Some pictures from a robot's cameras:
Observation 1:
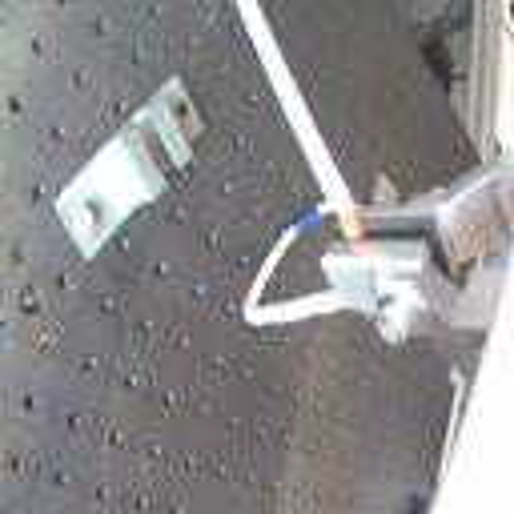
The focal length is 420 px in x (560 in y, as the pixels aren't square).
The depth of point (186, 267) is 9.4 inches.
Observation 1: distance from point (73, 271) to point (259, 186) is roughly 4.8 inches
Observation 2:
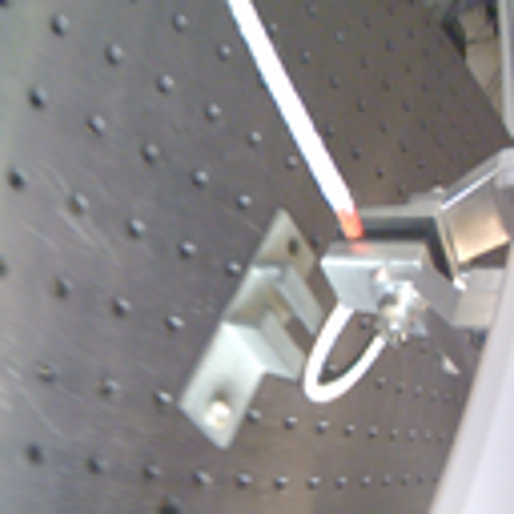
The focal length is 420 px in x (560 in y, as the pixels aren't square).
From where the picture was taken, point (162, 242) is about 7.1 inches away.
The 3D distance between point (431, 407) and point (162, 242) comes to 9.3 inches.
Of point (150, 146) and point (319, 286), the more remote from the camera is point (319, 286).
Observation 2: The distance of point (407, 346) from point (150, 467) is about 7.5 inches.
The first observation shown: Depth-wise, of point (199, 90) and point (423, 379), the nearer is point (199, 90).
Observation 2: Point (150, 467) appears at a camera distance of 6.7 inches.
